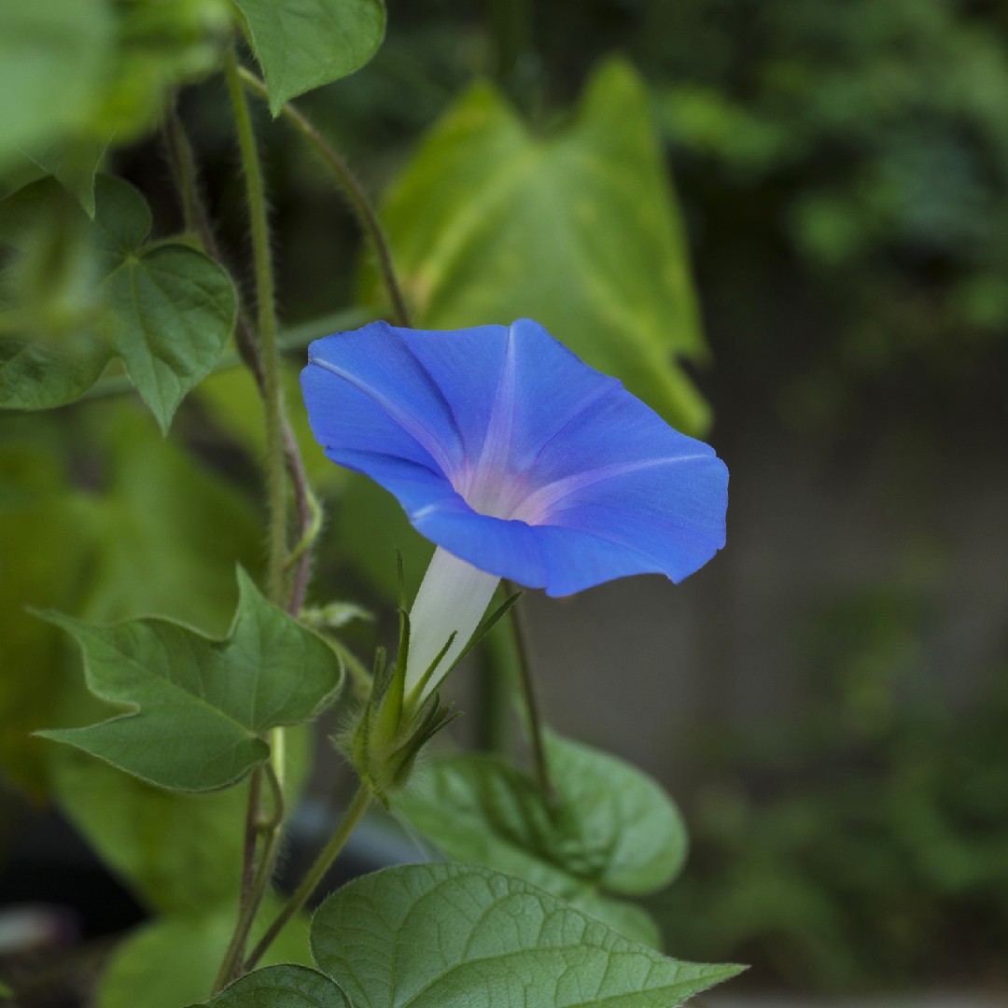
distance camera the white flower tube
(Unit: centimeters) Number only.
20.8
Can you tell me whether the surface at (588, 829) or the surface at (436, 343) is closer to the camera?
surface at (436, 343)
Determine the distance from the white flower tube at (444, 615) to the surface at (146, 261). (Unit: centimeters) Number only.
5.4
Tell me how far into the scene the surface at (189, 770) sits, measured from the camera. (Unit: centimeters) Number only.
20.4
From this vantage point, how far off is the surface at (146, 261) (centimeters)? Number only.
21.2
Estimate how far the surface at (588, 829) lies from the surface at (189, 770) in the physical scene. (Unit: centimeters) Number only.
7.8
